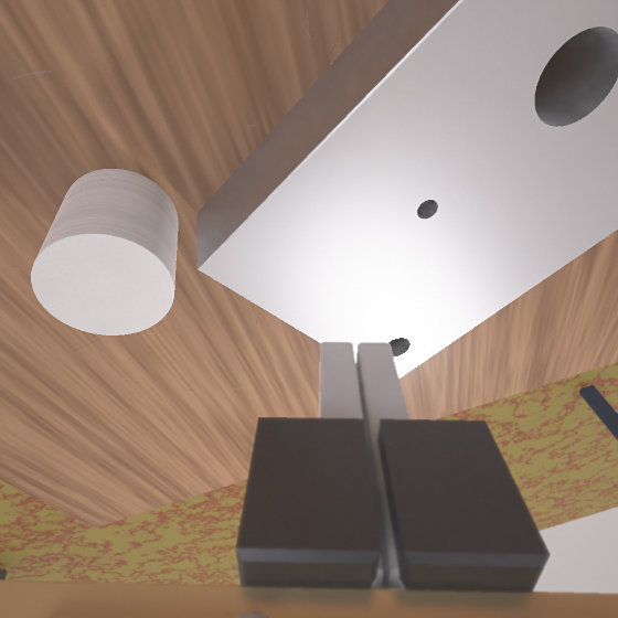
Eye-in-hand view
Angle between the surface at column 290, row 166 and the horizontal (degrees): 89 deg
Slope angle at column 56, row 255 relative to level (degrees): 0 deg
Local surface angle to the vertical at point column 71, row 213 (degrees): 0 deg
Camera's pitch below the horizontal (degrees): 46 deg
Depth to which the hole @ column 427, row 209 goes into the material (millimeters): 7 mm
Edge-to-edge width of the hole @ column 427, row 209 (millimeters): 8 mm
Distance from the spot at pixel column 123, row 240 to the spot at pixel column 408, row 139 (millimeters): 93 mm
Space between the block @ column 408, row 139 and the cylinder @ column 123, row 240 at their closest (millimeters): 8 mm
